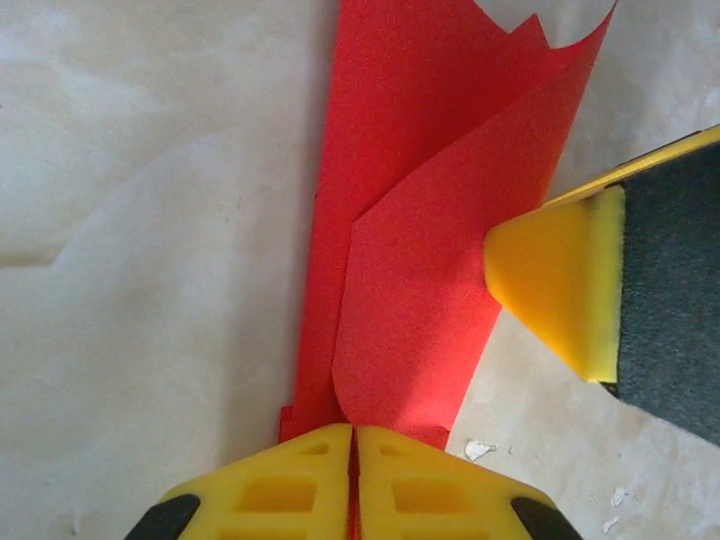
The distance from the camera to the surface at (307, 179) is 93 millimeters.
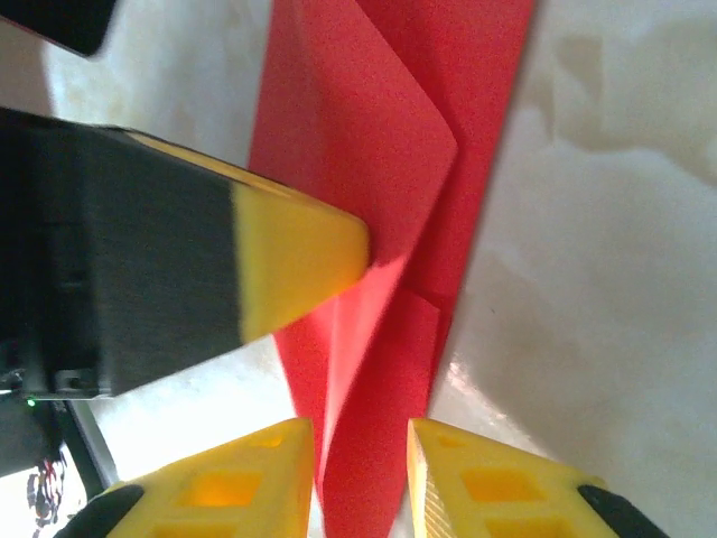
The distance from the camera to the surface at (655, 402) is 84 millimeters.
